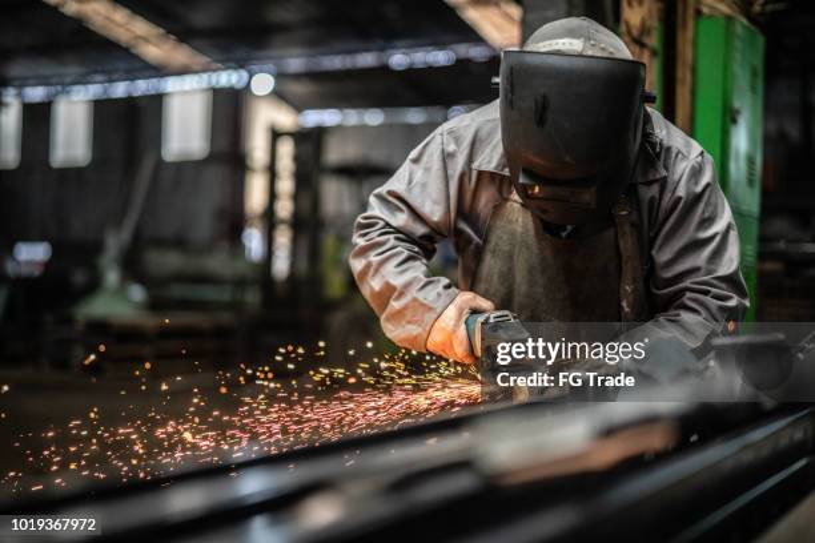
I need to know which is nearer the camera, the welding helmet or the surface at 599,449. surface at 599,449
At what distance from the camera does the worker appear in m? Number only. 2.12
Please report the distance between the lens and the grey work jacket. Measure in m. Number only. 2.37
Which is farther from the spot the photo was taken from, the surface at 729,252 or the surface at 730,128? surface at 730,128
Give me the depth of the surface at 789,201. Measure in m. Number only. 3.31
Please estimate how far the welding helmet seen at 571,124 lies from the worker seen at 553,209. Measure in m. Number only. 0.20
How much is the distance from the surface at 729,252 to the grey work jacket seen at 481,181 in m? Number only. 0.47
